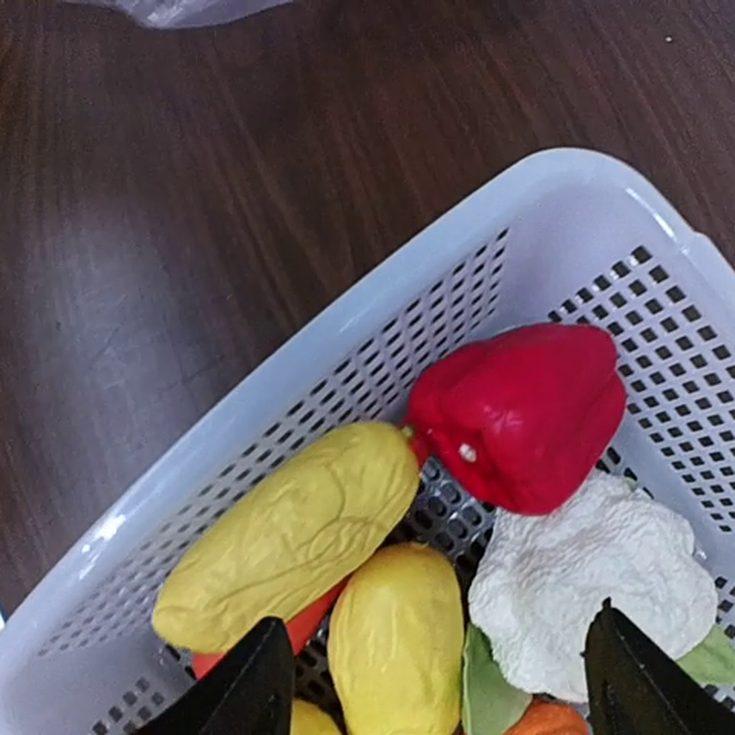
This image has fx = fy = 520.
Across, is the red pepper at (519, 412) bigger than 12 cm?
no
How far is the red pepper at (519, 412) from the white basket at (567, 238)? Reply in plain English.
The distance is about 7.3 cm.
